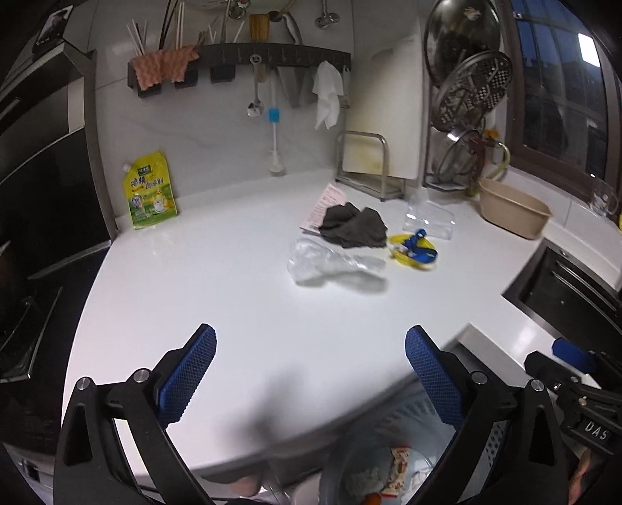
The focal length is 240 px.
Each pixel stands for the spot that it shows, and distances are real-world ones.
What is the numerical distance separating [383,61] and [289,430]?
76.3 cm

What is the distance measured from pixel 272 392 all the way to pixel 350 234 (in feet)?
0.843

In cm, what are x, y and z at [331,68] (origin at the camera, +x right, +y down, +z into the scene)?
(5.5, -51.4, 48.5)

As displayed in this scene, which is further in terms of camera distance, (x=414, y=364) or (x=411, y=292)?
(x=411, y=292)

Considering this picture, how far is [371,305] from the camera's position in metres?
0.271

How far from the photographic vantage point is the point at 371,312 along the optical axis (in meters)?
0.260

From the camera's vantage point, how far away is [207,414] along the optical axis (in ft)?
0.510

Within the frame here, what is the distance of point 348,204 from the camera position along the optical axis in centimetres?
43.3

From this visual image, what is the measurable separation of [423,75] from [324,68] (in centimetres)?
25.8

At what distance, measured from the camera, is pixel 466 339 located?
24.0 centimetres

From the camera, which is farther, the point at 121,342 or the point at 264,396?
the point at 121,342

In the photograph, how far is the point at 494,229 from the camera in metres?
0.452

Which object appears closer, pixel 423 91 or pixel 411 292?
pixel 411 292

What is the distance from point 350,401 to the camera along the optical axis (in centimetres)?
17.2

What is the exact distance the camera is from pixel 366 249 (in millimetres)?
379

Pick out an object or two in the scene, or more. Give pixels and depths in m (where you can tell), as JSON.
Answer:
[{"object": "white counter", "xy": [241, 280], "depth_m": 0.314}, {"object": "clear bag", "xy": [334, 266]}]

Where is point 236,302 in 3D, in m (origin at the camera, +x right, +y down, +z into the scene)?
(-0.090, 0.051, 0.277)

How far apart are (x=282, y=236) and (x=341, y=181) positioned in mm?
377
